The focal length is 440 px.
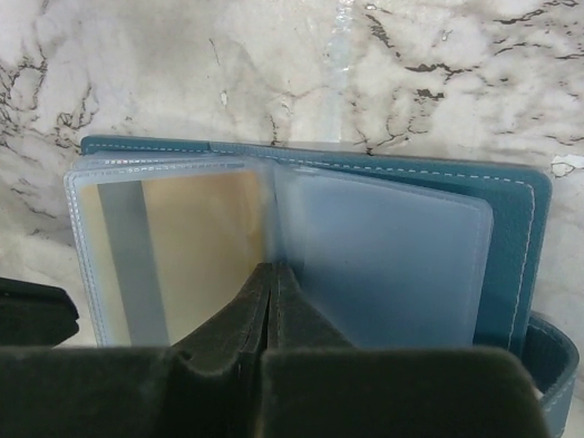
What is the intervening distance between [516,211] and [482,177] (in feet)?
0.036

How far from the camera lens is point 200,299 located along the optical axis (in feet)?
0.482

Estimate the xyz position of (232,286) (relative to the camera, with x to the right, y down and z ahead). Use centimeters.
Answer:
(-2.0, 2.3, 14.8)

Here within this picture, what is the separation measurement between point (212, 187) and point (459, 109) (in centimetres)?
7.4

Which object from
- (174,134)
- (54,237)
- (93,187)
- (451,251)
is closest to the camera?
(451,251)

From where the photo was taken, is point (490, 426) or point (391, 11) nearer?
point (490, 426)

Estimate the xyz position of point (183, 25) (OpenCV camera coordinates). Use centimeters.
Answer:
(-3.4, -6.1, 13.7)

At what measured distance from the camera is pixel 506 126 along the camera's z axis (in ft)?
0.357

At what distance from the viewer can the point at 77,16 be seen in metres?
0.154

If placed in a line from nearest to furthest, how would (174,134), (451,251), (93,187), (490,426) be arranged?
1. (490,426)
2. (451,251)
3. (93,187)
4. (174,134)

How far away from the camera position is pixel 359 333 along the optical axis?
0.422ft

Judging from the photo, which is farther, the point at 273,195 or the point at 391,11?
the point at 273,195

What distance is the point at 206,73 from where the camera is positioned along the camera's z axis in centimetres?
14.0

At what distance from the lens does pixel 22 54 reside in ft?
0.563

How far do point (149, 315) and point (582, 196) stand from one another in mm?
130

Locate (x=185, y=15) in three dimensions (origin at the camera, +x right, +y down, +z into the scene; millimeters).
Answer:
(-33, -64, 136)

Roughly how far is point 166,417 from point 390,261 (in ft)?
0.290

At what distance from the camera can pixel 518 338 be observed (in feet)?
0.351

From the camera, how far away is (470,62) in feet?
0.351

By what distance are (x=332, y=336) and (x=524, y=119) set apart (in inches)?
2.81

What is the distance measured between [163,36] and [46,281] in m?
0.147

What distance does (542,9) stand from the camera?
0.319 ft

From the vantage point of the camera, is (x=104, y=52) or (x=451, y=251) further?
(x=104, y=52)
